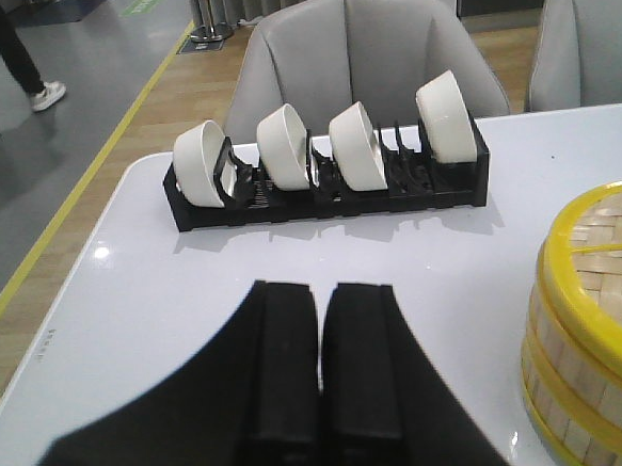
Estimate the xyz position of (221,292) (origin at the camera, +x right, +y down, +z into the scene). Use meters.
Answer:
(-0.101, 0.067, 0.597)

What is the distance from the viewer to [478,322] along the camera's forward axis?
0.519 metres

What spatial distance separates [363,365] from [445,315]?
465mm

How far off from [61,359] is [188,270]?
0.159 meters

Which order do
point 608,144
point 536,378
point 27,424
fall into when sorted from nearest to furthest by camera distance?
point 536,378
point 27,424
point 608,144

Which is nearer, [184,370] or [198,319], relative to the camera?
[184,370]

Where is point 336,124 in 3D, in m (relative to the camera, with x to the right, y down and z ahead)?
(0.031, -0.133, 0.633)

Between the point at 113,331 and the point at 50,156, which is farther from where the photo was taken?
the point at 50,156

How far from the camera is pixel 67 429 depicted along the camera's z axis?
19.18 inches

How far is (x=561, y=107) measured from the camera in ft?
2.937

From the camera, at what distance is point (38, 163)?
2.544m

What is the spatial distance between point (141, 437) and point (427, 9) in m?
0.938

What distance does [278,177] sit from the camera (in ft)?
2.128

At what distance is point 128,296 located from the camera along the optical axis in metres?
0.611

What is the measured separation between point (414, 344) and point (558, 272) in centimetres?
30.1

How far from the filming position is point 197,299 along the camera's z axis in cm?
59.4

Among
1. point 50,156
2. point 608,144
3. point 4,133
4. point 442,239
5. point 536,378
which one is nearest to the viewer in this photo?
point 536,378

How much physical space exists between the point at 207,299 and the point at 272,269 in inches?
3.17

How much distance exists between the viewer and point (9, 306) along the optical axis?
181.8cm

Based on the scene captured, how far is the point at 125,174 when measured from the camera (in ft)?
2.694

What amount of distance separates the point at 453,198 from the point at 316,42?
1.412 feet

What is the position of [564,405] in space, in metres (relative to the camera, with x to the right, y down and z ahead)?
(0.180, 0.122, 0.377)
